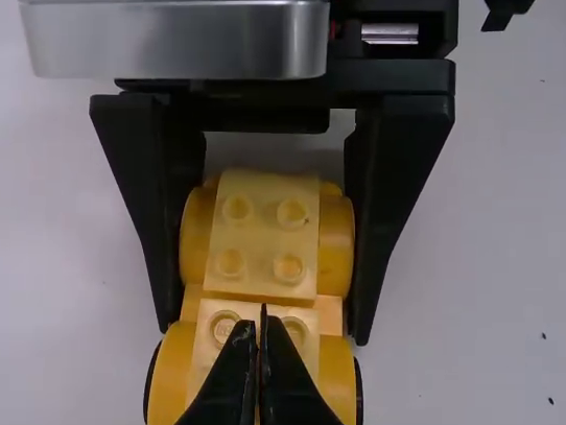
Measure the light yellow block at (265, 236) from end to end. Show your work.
Actual span ≈ 3.1 cm
Edges: (212, 231), (317, 242)
Span in pixels = √((317 - 212)² + (242 - 231)²) = 106 px
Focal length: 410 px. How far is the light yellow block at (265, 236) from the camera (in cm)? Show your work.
Depth = focal length · actual span / span in pixels = 410 · 3.1 / 106 = 12.0 cm
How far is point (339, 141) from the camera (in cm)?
18.4
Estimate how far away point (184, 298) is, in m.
0.129
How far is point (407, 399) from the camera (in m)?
0.133
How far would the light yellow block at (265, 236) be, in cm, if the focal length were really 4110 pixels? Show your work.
Depth = focal length · actual span / span in pixels = 4110 · 3.1 / 106 = 120.2 cm
